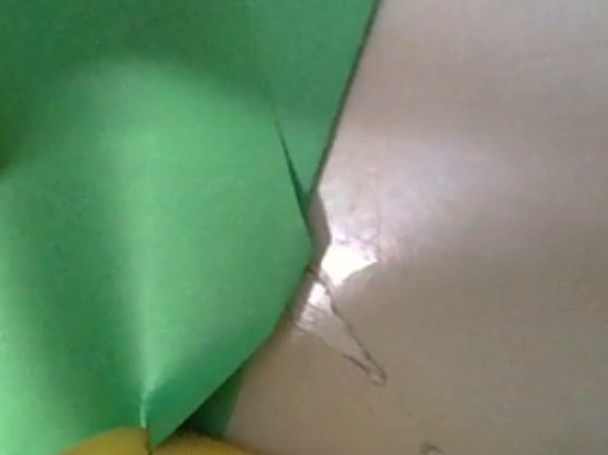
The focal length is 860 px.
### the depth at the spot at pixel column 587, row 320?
roughly 2.6 inches

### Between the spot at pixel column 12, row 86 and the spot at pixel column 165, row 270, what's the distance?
roughly 1.1 inches

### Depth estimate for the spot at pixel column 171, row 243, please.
roughly 3.4 inches

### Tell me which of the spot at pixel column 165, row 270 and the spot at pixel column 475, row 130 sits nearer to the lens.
the spot at pixel column 475, row 130

